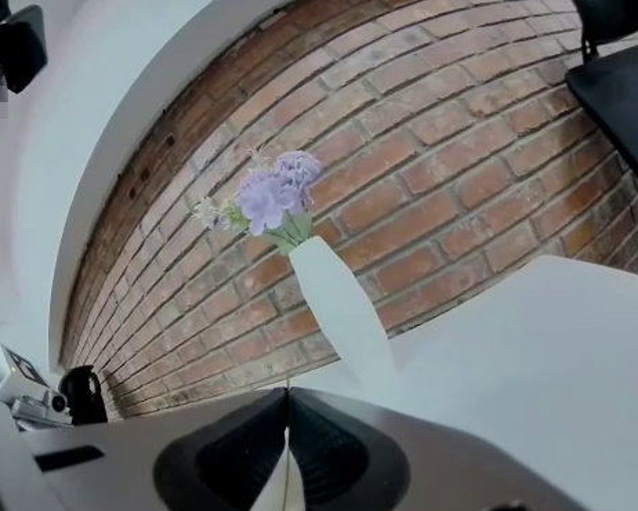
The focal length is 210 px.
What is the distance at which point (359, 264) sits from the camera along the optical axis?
0.365 meters

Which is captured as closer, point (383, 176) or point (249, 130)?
point (383, 176)

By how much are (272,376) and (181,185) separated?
1.638 feet

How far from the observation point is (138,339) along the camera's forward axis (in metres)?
0.515

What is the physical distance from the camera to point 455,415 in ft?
0.505

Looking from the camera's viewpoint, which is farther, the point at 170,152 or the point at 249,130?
the point at 170,152

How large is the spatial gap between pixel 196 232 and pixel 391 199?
1.327 ft

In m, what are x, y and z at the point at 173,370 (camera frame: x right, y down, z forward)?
(-0.452, 0.355, 0.492)

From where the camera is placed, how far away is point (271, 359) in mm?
414

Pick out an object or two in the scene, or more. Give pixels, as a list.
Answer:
- handle (282,481)

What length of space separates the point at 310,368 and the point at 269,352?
0.094m

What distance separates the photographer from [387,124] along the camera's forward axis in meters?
0.337

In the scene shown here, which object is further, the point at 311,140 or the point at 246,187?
the point at 311,140

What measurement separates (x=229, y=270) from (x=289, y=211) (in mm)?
261

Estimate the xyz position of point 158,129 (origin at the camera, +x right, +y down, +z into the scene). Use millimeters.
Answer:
(-408, -356, 425)

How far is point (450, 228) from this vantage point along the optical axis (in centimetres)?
33.3

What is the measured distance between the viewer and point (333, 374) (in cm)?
34.0

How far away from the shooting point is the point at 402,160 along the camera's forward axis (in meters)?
0.338
